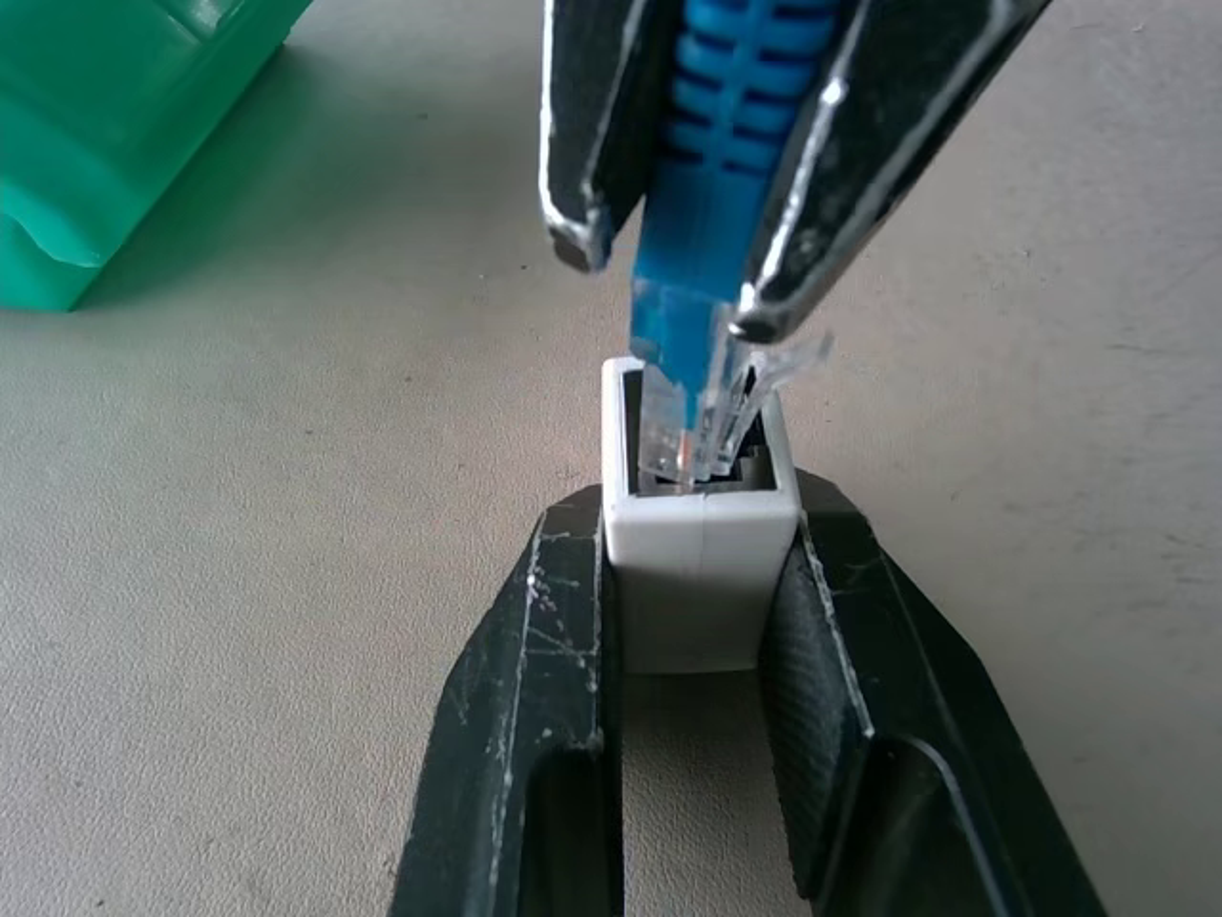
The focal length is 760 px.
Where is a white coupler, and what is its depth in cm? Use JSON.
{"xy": [695, 556], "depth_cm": 7.2}
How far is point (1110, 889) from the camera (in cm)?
7.5
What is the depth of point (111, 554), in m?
0.099
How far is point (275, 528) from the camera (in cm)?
10.1
